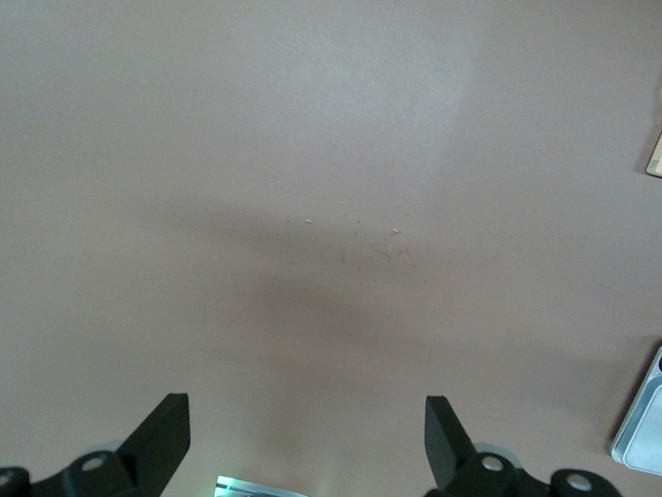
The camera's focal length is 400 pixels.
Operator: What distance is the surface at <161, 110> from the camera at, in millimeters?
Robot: 494
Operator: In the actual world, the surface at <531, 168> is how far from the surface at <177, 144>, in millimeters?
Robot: 448
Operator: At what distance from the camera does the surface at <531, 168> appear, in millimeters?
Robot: 504
